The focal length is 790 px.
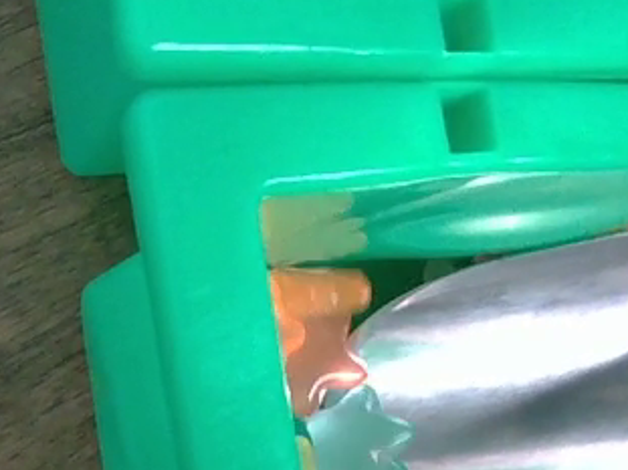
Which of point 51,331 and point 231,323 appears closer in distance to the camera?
point 231,323

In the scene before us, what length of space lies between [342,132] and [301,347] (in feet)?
0.151

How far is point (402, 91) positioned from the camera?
0.091 metres

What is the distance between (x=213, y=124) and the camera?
8.2 centimetres

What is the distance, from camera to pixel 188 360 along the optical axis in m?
0.077

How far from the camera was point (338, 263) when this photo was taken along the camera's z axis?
0.456ft

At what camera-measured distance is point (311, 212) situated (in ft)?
0.311

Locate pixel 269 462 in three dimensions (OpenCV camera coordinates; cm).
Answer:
(-0.5, 2.3, 7.9)

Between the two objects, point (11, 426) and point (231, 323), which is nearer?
point (231, 323)

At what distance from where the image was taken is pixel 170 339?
0.077 meters

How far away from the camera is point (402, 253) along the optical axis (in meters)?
0.143

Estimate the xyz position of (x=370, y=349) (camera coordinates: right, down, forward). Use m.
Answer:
(0.009, 0.019, 0.129)

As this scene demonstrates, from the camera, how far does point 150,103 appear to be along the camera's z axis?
0.079m

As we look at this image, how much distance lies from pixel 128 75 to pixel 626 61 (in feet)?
0.202

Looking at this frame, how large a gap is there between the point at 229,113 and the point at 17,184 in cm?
7.0

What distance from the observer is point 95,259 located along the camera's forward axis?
141mm

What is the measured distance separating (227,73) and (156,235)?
0.058 ft

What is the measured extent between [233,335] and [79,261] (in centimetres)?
6.9

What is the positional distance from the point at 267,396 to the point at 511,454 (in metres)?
0.066

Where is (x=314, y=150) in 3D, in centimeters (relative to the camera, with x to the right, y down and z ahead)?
(0.0, -0.9, 8.5)

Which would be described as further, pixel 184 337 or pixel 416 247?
pixel 416 247
